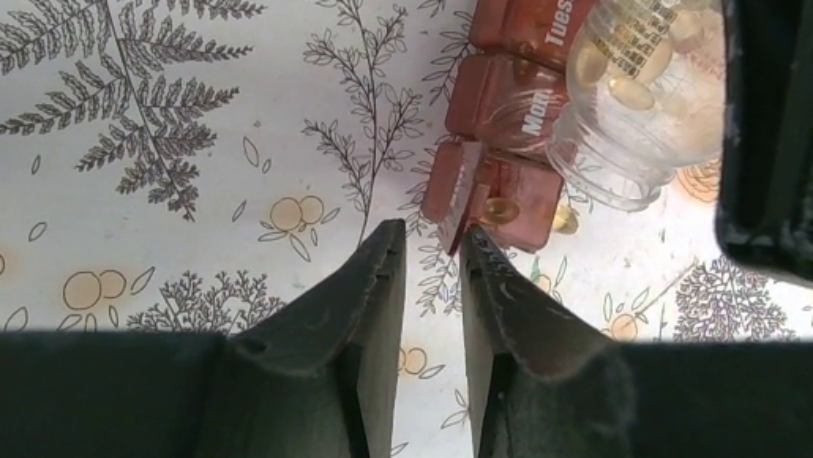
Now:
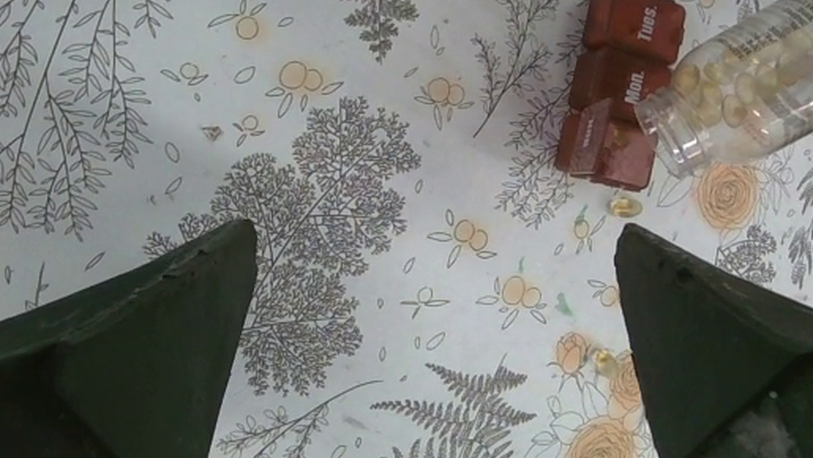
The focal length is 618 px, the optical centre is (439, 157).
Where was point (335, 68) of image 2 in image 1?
[135, 255]
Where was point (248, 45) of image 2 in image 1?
[0, 284]
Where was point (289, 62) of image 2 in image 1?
[69, 278]
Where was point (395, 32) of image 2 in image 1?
[194, 172]
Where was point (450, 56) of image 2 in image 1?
[283, 165]
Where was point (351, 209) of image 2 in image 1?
hidden
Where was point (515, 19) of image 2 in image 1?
[352, 76]
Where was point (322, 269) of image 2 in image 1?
out of view
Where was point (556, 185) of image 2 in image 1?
hidden
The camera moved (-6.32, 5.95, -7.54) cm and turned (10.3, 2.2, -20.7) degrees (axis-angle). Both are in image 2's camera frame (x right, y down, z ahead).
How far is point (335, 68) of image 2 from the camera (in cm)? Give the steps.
Match in image 1: (135, 255)
Lens distortion: small
Without the rotation = (135, 255) rotated by (-10.3, -2.2, 20.7) degrees = (60, 247)
Disparity in x = 60 - 335 = -275 px
Pixels from centre = 60 - 439 = -379 px
Depth = (focal length * move right - pixels from centre * move ahead) / disparity = (618 * (-6.32) - (-379) * (-7.54)) / (-275) = (-3905.76 - 2857.66) / (-275) = -6763.42 / (-275) = 24.6 cm
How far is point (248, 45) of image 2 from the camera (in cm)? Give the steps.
Match in image 1: (0, 284)
Lens distortion: small
Without the rotation = (0, 284) rotated by (-10.3, -2.2, 20.7) degrees = (-89, 226)
Disparity in x = -89 - 248 = -337 px
Pixels from centre = -89 - 439 = -528 px
Depth = (focal length * move right - pixels from centre * move ahead) / disparity = (618 * (-6.32) - (-528) * (-7.54)) / (-337) = (-3905.76 - 3981.12) / (-337) = -7886.88 / (-337) = 23.4 cm
